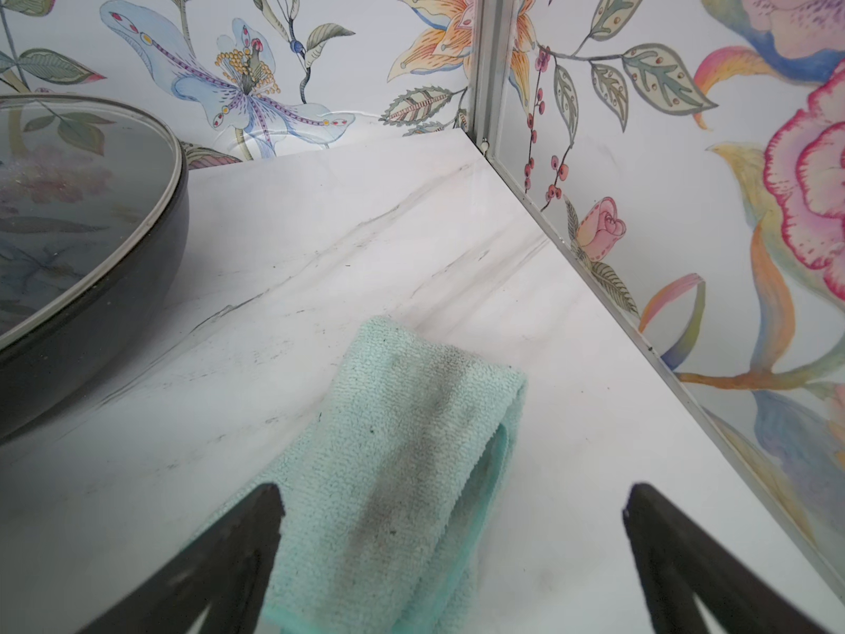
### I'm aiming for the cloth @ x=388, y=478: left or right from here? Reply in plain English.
In the photo, the cloth @ x=388, y=478 is found to the left of the gripper.

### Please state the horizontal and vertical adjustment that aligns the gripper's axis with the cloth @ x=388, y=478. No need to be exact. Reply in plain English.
The sideways and vertical offset from the gripper's axis to the cloth @ x=388, y=478 is 1 inch to the left and 2 inches down.

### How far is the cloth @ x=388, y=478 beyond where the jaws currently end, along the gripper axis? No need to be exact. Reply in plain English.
The along-axis distance from the fingertips to the cloth @ x=388, y=478 works out to 2 inches.

